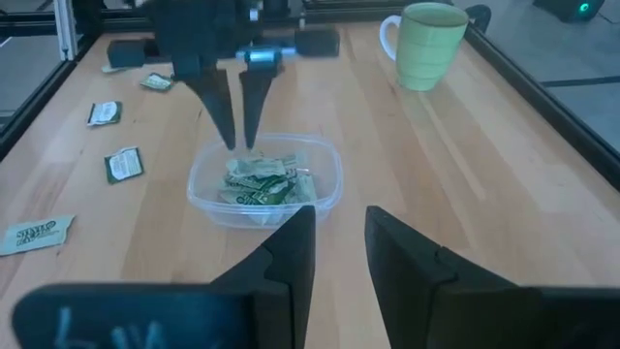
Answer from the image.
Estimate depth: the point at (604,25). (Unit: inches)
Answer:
~105.7 in
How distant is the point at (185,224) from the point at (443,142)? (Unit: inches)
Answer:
~12.6 in
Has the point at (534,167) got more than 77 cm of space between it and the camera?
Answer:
no
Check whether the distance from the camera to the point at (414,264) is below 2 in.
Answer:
no
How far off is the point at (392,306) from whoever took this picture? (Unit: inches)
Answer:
~3.2 in
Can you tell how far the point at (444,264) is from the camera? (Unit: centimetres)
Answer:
~6.6 cm
